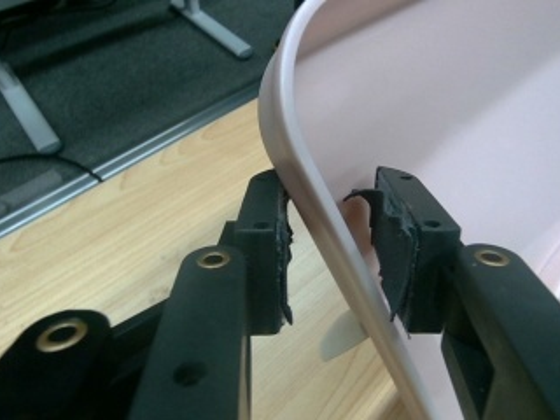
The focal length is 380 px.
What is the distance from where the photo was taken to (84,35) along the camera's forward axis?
1587 mm

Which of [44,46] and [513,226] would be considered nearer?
[513,226]

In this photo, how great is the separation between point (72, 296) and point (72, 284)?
1.0 cm

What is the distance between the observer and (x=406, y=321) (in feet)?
0.281

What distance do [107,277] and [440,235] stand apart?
0.910 ft

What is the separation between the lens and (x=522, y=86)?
18.1 centimetres

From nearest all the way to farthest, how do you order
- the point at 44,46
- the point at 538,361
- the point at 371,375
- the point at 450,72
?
the point at 538,361, the point at 450,72, the point at 371,375, the point at 44,46

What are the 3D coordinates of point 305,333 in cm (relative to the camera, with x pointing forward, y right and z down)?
(27.0, 1.9, 8.8)

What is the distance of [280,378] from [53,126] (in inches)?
53.01

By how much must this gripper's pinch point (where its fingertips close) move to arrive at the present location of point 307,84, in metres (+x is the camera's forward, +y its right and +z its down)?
(0.026, -0.003, -0.039)

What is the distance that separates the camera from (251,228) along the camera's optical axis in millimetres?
83

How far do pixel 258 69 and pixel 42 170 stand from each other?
0.813 metres

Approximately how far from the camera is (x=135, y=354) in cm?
6.8

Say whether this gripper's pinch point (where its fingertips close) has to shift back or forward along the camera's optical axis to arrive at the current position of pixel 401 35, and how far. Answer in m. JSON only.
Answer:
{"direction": "forward", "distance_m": 0.048}

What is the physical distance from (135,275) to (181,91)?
1227mm

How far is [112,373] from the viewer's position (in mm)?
64

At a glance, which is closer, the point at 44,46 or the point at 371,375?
the point at 371,375

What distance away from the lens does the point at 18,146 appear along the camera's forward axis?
125.5 centimetres

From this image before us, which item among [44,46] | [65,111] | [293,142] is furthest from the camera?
[44,46]

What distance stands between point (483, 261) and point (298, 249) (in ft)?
0.783

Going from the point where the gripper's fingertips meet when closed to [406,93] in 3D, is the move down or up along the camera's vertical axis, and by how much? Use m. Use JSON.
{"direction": "up", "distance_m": 0.044}

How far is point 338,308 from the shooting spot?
280mm

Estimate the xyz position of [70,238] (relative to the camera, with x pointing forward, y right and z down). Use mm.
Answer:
(317, -167, 23)

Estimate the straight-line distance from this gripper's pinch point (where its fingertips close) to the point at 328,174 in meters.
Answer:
0.028

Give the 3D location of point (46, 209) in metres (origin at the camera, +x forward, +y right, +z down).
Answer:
(1.130, -0.666, -0.002)

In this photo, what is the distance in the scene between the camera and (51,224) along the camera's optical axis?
324mm

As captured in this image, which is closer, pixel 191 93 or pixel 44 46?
pixel 191 93
